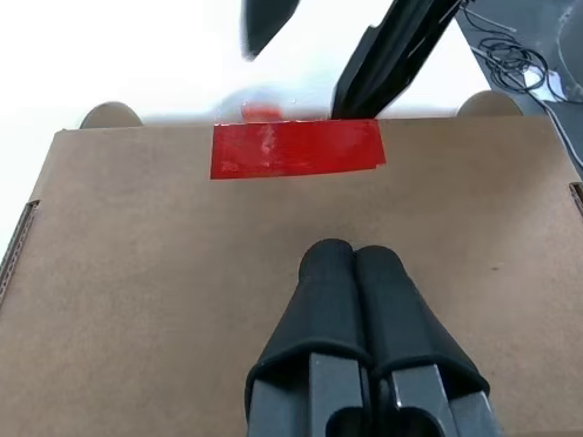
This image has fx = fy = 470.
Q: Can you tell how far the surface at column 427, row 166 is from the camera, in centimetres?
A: 13.7 cm
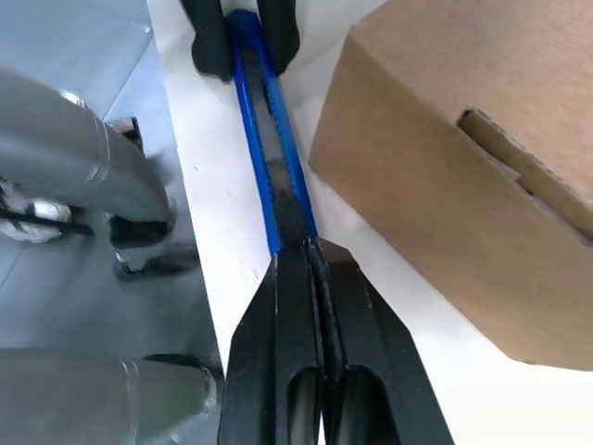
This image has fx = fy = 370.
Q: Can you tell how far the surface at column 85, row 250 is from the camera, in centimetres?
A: 82.0 cm
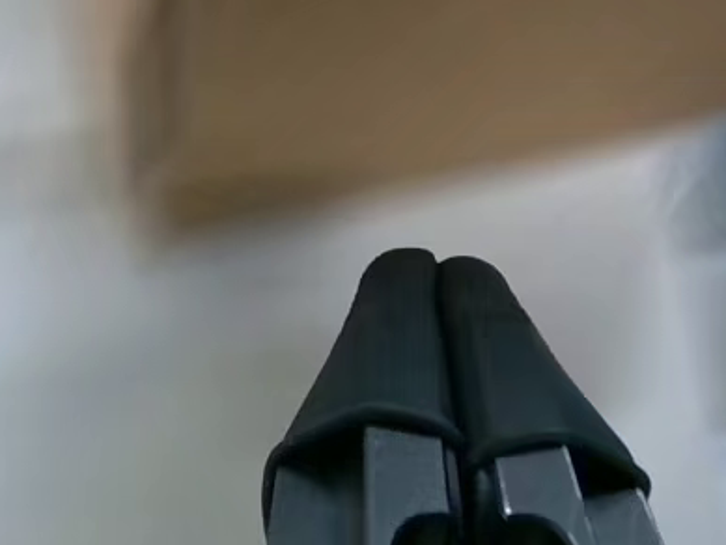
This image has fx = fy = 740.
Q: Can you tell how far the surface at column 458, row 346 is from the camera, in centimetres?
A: 7.3 cm
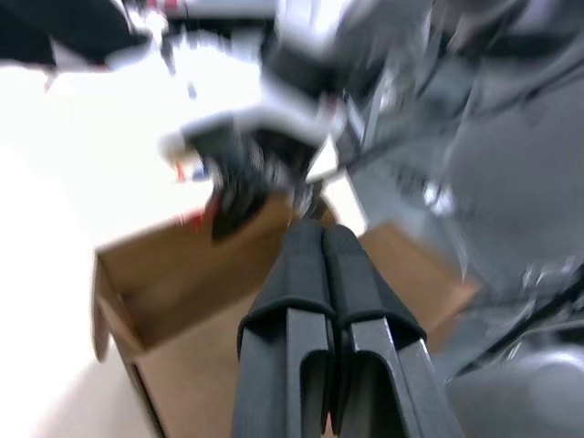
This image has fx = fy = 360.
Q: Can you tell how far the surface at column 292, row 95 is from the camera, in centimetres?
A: 18.7 cm
